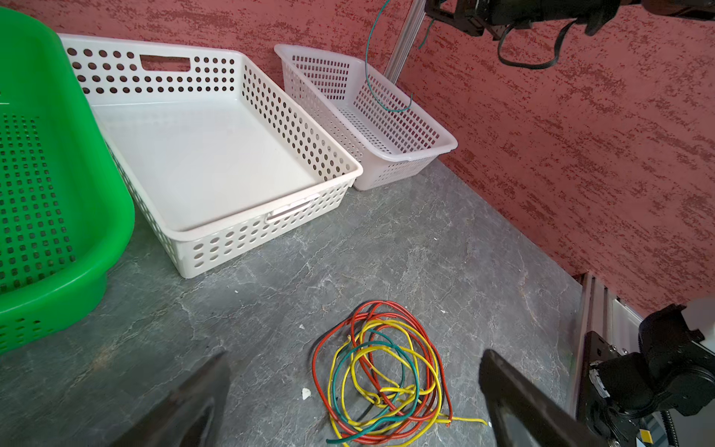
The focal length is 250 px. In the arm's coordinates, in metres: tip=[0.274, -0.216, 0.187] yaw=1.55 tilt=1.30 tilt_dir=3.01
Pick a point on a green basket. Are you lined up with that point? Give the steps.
Green basket: at (65, 200)
Spot straight below the gripper: (278, 440)
Offset right in the image ≈ -0.257 m
Offset up in the image ≈ 0.168 m
Image right, in the arm's axes = (cos(yaw), sin(yaw)) = (cos(1.55), sin(1.55)) = (0.021, 1.000)
Image up, in the arm's axes = (-sin(yaw), cos(yaw)) = (-1.000, 0.021)
Move = offset right × image right + offset up × image up = -0.257 × (0.021, 1.000) + 0.168 × (-1.000, 0.021) = (-0.173, -0.253) m
Goal = tip + move = (0.274, -0.216) + (-0.173, -0.253) = (0.101, -0.469) m
Distance to move = √((-0.173)² + (-0.253)²) = 0.306 m
Lined up (within 0.02 m)? 0.306 ≥ 0.02, so no
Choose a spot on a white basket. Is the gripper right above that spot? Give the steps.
White basket: at (232, 168)
Spot straight below the gripper: (278, 440)
Offset right in the image ≈ -0.135 m
Offset up in the image ≈ 0.295 m
Image right, in the arm's axes = (cos(yaw), sin(yaw)) = (cos(1.55), sin(1.55)) = (0.021, 1.000)
Image up, in the arm's axes = (-sin(yaw), cos(yaw)) = (-1.000, 0.021)
Move = offset right × image right + offset up × image up = -0.135 × (0.021, 1.000) + 0.295 × (-1.000, 0.021) = (-0.298, -0.129) m
Goal = tip + move = (0.274, -0.216) + (-0.298, -0.129) = (-0.024, -0.345) m
Distance to move = √((-0.298)² + (-0.129)²) = 0.325 m
Lined up (within 0.02 m)? 0.325 ≥ 0.02, so no
